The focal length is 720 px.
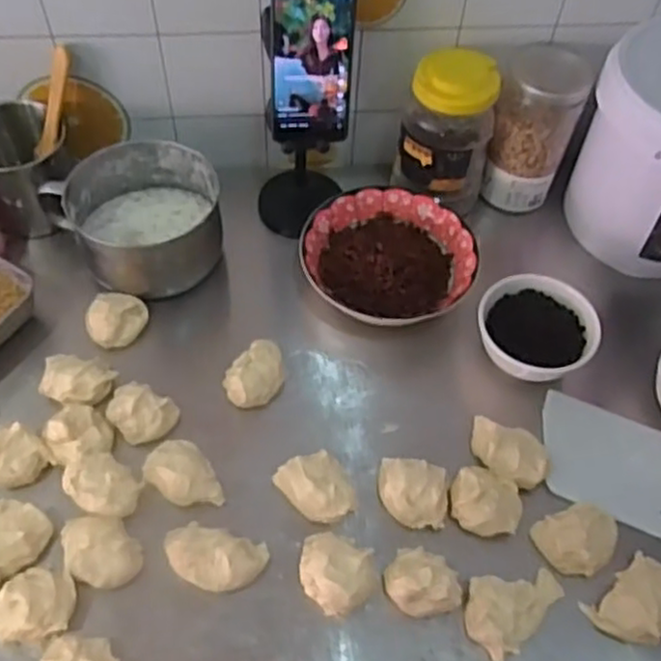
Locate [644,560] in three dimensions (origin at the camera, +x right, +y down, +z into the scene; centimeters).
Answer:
(26.1, 19.1, 59.6)

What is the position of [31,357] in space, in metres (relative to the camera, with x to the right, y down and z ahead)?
(-0.293, 0.026, 0.703)

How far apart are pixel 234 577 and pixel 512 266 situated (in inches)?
23.46

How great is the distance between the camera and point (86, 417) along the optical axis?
0.619 metres

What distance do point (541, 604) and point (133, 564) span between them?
327 millimetres

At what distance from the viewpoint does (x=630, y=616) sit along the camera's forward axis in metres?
0.558

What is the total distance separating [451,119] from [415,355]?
0.816 feet

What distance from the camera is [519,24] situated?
0.747 m

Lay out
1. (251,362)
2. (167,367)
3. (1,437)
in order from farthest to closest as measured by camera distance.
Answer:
(167,367) > (251,362) > (1,437)

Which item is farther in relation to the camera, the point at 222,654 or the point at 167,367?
the point at 167,367

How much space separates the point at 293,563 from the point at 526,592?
18.7 cm

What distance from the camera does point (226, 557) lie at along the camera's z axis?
56.2 centimetres

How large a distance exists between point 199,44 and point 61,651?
567mm

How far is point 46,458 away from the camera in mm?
615

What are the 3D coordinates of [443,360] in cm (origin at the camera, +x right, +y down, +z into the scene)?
(12.1, 3.2, 76.6)

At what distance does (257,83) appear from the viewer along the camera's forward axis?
2.505 ft

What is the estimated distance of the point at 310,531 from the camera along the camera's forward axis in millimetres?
607

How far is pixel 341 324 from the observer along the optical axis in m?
0.800

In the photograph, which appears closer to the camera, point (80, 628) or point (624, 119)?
point (80, 628)

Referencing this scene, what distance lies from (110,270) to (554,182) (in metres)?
0.504

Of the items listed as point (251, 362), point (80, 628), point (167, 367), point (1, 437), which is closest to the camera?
point (80, 628)

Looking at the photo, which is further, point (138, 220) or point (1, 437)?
point (138, 220)

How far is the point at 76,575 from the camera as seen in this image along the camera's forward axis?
1.824ft
